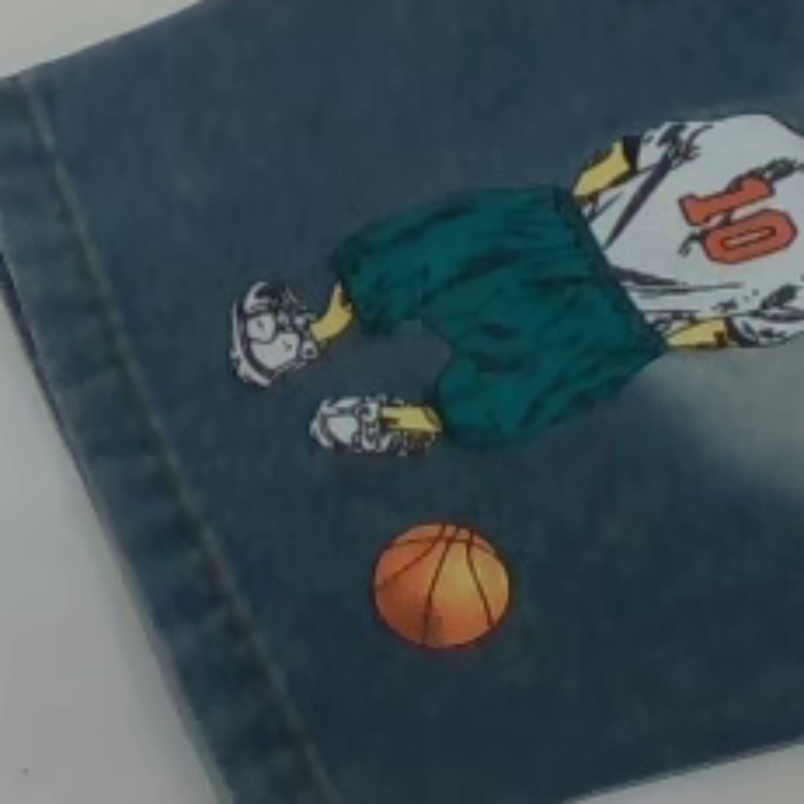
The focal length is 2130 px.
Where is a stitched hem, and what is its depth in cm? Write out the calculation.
Location: (245, 722)
Edge pixels: (94, 497), (174, 463)
Apparent span = sqrt((174 - 94)^2 + (497 - 463)^2) = 87 px
True span ≈ 1.7 cm
Distance = focal length * true span / apparent span = 2130 * 1.7 / 87 = 41.6 cm
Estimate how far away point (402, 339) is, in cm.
42.0
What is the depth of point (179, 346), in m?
0.420
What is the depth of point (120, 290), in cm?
42.4
